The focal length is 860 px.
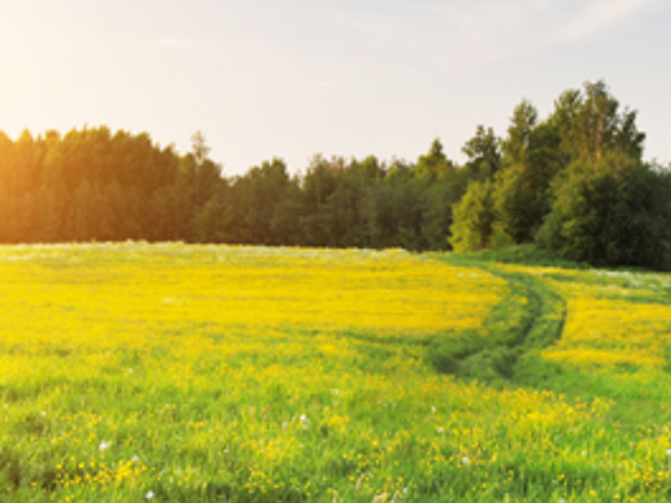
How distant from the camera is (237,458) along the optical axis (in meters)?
9.31

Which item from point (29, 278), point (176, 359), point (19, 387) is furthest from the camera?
point (29, 278)

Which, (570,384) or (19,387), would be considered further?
(570,384)

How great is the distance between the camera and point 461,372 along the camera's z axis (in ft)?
82.9

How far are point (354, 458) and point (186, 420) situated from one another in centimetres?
301

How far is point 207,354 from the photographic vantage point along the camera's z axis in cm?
2110

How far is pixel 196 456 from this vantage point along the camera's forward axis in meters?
9.40

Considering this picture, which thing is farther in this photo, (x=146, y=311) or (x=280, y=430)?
(x=146, y=311)

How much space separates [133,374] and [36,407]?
14.9 ft

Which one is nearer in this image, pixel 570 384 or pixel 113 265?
pixel 570 384

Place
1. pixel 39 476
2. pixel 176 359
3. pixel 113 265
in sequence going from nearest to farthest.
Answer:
pixel 39 476 < pixel 176 359 < pixel 113 265

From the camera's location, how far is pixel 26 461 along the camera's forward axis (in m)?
8.46

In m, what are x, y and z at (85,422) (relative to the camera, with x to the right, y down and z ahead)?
(-3.13, 2.12, 10.68)

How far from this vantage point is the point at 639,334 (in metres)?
35.3

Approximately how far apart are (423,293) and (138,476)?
44.5 meters

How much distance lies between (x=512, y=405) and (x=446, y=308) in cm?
2885

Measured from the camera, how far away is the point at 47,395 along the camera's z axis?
12838 millimetres

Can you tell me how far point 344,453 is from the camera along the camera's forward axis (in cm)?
994

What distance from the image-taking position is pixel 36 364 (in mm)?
16378

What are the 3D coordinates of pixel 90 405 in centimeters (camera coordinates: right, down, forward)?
(-357, 221, 1244)

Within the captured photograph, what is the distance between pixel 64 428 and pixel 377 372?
37.8 feet

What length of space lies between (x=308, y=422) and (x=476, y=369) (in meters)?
14.4

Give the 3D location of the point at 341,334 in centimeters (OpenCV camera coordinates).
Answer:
(17, 304, 3206)
